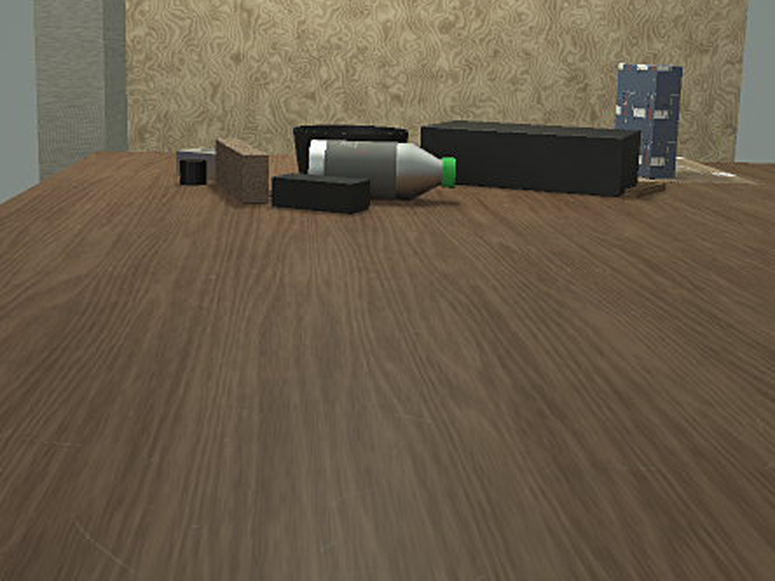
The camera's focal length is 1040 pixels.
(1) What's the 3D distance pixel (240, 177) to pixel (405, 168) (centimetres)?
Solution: about 16 cm
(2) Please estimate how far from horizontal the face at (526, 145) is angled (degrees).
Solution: about 90°
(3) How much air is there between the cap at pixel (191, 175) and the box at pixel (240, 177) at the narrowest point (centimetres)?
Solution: about 1 cm
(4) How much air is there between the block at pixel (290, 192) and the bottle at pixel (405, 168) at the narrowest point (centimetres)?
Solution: about 1 cm
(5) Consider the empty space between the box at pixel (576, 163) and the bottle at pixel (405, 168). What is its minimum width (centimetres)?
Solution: about 11 cm
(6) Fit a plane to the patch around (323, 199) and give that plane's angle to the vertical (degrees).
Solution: about 0°
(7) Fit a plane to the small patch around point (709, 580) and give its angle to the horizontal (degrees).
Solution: about 0°
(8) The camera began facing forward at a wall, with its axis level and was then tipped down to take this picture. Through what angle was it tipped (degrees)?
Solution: about 13°
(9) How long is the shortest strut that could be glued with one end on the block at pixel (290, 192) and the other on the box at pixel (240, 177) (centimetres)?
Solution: about 1 cm
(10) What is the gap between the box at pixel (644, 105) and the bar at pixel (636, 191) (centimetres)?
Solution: about 9 cm
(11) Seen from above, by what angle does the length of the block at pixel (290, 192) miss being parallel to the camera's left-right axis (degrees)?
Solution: about 24°
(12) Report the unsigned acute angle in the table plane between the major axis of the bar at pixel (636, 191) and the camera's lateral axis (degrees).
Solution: about 56°
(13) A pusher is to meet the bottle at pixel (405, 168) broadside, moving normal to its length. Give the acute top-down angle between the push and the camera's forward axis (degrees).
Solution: about 3°
